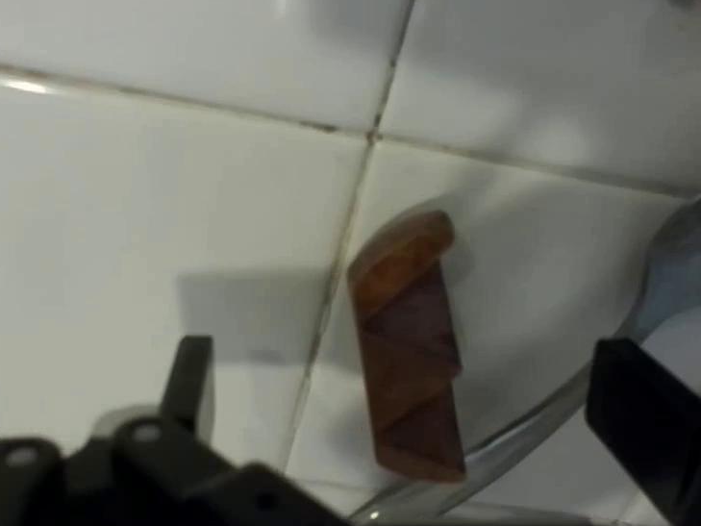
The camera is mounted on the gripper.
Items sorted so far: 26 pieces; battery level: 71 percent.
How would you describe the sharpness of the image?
Somewhat soft and blurry.
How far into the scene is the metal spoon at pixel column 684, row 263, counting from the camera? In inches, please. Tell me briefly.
Maybe 6.7 inches.
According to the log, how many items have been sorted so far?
The log states that 26 pieces have been sorted so far.
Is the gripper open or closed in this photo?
The gripper is open.
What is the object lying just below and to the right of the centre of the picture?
A reddish-brown piece with a zigzag edge.
